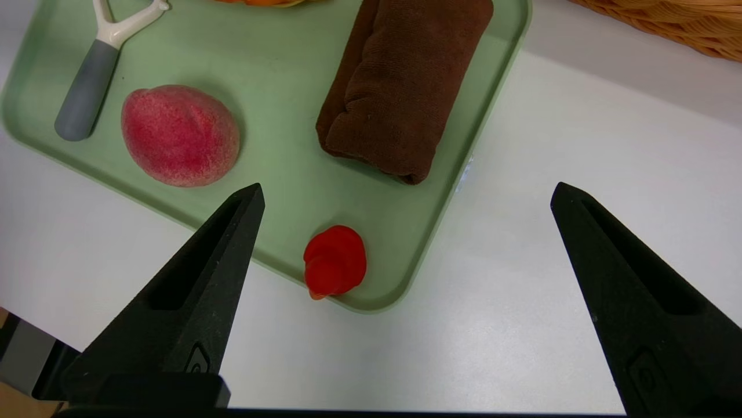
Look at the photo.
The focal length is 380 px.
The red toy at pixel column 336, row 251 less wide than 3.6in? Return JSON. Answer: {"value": true}
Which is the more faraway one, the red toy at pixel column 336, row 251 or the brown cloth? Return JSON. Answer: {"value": "red toy"}
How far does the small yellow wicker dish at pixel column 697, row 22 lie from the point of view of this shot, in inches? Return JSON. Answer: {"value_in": 9.0}
